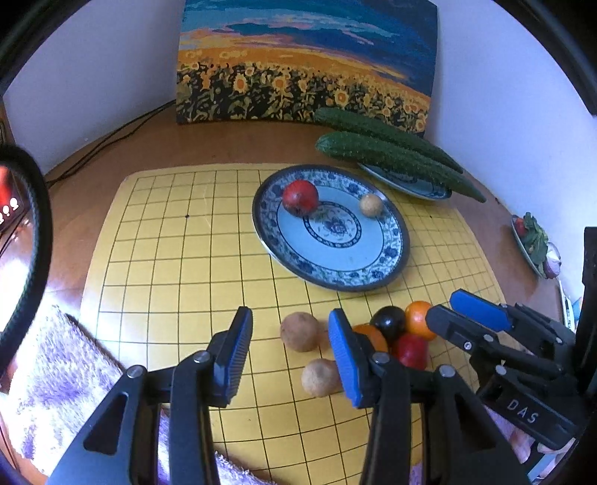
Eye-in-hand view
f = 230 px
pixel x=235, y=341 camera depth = 9.1 cm.
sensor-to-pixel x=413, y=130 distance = 38.1 cm.
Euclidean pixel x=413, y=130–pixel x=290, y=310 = 46.1 cm.
